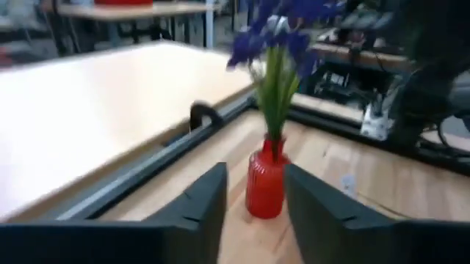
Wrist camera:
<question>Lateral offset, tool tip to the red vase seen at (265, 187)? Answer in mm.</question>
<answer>28 right</answer>
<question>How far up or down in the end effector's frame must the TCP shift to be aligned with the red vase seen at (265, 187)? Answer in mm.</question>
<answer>121 down</answer>
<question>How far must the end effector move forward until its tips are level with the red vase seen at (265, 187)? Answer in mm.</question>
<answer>180</answer>
